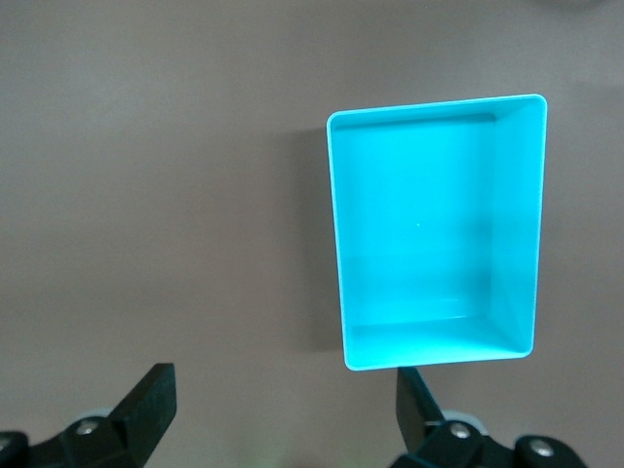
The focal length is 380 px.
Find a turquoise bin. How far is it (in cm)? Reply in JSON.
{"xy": [436, 182], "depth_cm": 53.0}
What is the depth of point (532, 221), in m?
0.452
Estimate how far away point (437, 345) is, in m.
0.514
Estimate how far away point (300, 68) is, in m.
0.496
